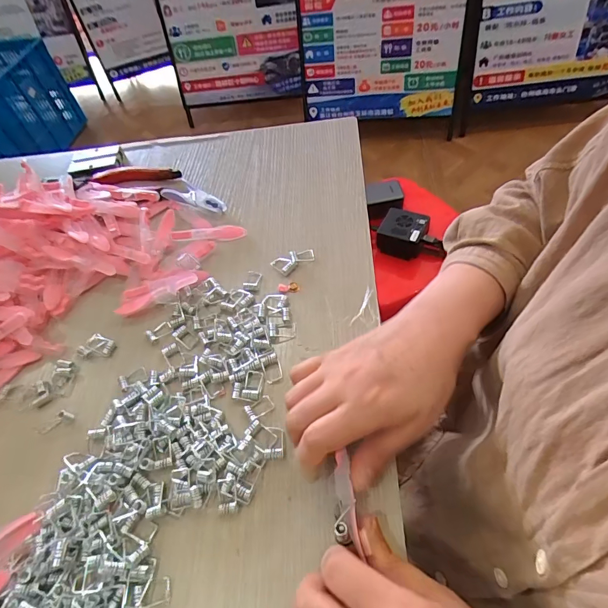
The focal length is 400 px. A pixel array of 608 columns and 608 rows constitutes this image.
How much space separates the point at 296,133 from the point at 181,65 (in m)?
1.586

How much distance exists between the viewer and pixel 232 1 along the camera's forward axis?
161.0 centimetres

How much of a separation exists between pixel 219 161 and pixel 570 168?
37.2 cm

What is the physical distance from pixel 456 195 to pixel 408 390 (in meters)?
1.423

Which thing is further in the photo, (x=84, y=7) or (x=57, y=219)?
(x=84, y=7)

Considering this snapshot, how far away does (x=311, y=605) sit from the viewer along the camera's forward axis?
0.659 feet

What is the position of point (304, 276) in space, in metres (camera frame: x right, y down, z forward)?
(0.001, -0.026, 0.380)

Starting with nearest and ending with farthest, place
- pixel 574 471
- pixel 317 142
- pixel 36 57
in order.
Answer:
1. pixel 574 471
2. pixel 317 142
3. pixel 36 57

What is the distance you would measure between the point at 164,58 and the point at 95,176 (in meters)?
2.001

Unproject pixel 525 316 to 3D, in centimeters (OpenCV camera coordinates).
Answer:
(14.0, 0.8, 25.4)

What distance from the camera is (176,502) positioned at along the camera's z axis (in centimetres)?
27.7

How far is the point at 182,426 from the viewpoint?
1.005 feet

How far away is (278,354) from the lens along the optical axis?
0.334m

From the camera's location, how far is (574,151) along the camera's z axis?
1.030 ft

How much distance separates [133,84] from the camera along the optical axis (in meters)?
2.276

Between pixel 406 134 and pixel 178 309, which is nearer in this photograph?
pixel 178 309

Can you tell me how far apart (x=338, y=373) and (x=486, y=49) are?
5.785 ft

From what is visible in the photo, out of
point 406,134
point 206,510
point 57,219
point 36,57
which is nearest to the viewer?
point 206,510

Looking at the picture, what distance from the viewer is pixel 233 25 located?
1661 millimetres

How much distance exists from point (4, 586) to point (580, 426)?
348 millimetres

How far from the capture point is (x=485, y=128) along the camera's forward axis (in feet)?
5.398

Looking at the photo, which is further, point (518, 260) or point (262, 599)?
point (518, 260)

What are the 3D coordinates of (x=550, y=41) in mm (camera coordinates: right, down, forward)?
(926, -989, 1517)
